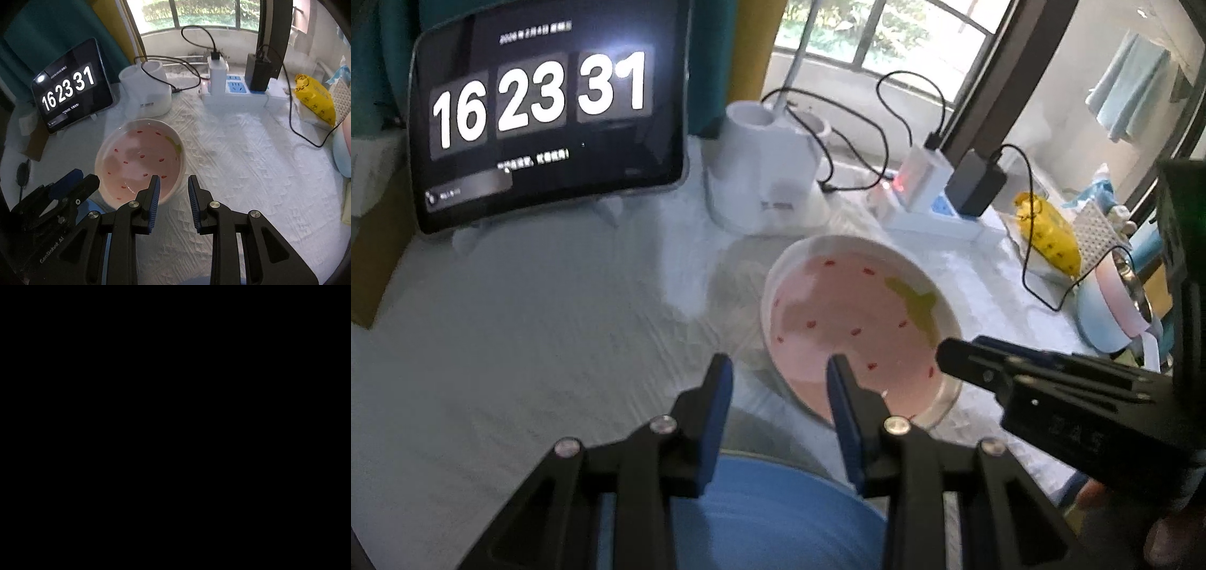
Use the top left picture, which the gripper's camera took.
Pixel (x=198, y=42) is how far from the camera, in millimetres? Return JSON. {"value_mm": 1250}
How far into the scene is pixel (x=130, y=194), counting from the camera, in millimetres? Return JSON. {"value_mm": 174}
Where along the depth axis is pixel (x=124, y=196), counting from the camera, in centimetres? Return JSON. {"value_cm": 16.0}
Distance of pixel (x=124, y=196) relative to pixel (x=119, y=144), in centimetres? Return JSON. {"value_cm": 7.4}
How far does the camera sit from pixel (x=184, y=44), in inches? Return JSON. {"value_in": 51.4}
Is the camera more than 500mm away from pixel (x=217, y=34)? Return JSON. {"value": true}
